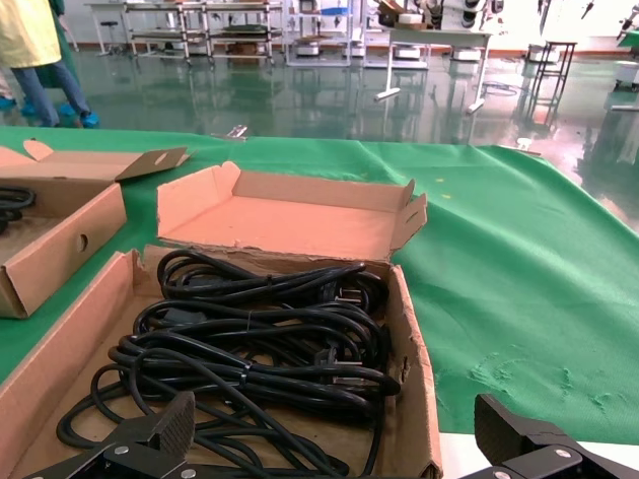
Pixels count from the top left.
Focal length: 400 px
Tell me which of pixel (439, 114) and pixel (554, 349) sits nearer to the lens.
pixel (554, 349)
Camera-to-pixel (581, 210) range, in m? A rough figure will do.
0.50
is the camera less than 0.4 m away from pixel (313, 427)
Yes
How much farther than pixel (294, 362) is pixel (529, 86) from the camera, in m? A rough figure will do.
3.55
